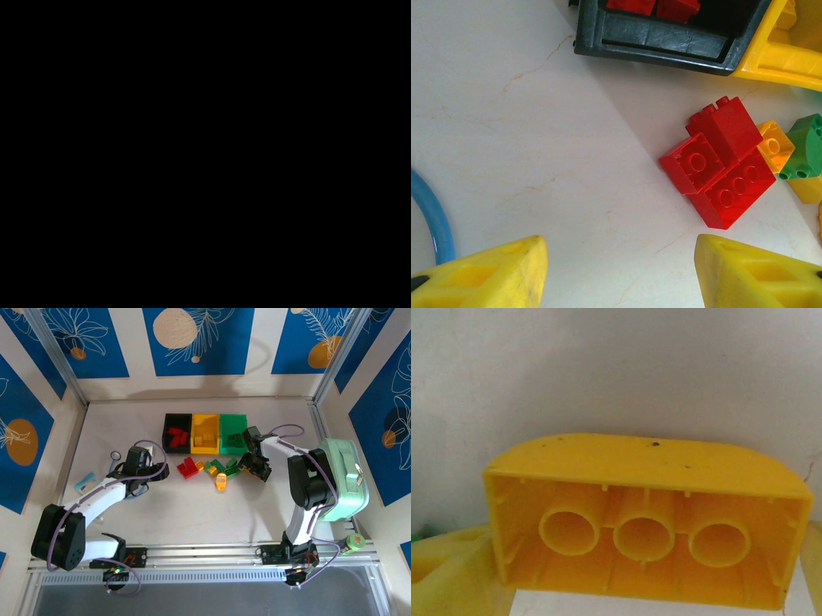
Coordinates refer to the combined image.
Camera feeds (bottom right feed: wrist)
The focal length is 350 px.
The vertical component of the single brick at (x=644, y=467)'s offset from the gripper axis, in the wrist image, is 1.2 inches up.
